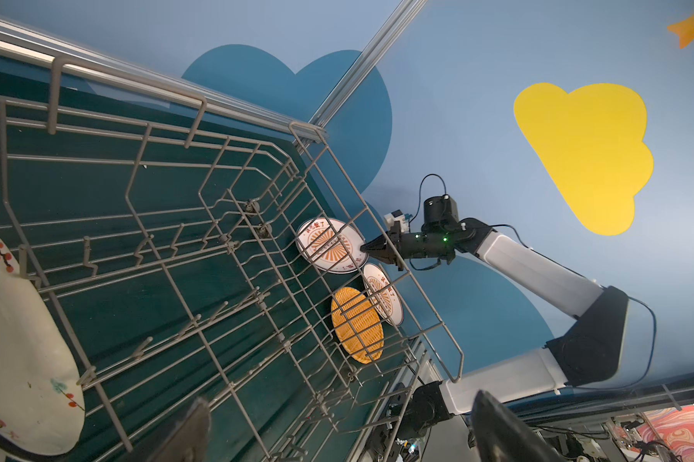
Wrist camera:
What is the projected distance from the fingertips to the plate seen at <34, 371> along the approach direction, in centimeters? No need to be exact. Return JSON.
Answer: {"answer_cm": 9}
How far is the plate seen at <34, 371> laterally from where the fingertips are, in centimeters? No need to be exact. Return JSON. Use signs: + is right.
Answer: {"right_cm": -25}
